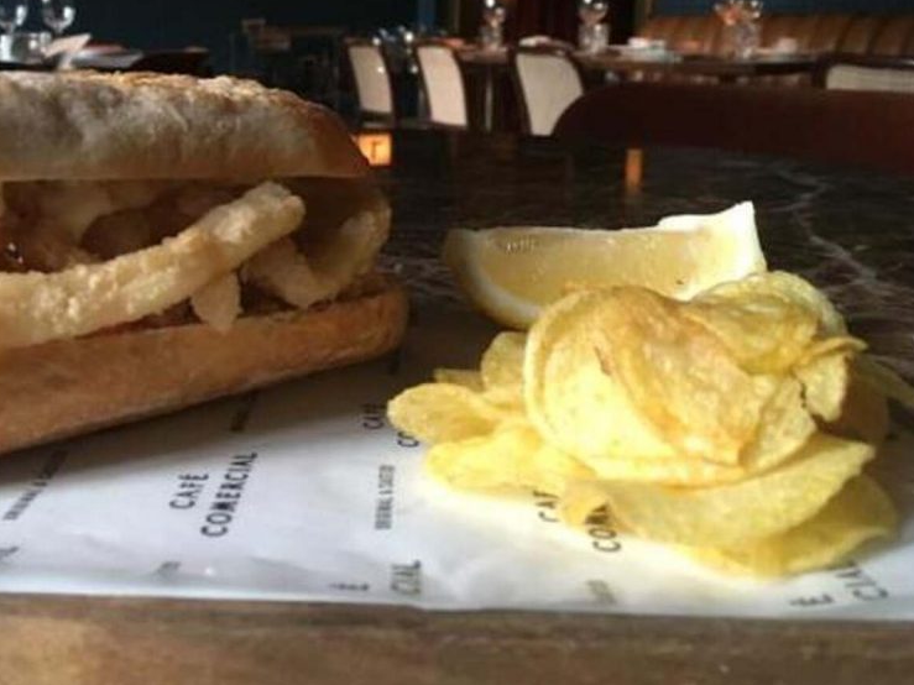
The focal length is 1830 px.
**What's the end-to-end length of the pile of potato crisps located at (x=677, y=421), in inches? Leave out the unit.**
4.0

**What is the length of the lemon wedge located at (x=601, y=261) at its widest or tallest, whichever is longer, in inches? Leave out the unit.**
3.4

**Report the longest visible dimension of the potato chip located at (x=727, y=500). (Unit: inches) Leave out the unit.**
2.4

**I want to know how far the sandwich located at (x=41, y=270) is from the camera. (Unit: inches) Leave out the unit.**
16.9

